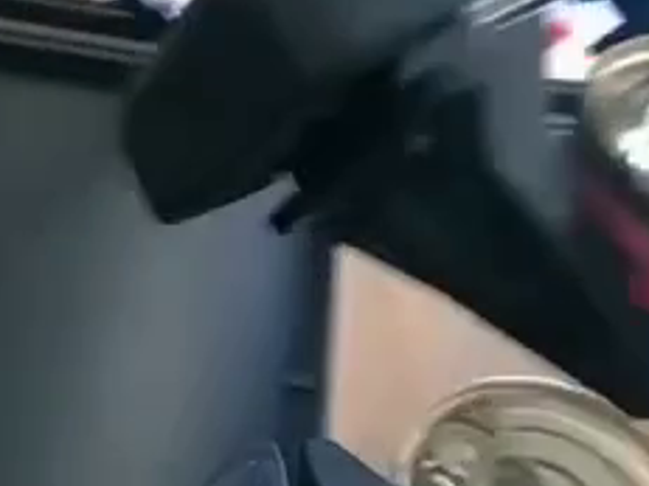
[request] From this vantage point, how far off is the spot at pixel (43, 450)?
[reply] 43.8 centimeters
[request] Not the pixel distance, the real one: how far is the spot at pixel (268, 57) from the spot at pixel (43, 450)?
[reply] 34.8 centimeters
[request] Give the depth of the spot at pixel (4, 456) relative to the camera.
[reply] 43.3 centimeters
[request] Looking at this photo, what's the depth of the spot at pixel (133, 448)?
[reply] 44.9 centimeters
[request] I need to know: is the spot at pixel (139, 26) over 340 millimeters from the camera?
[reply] yes
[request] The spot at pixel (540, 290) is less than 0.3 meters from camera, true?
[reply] yes
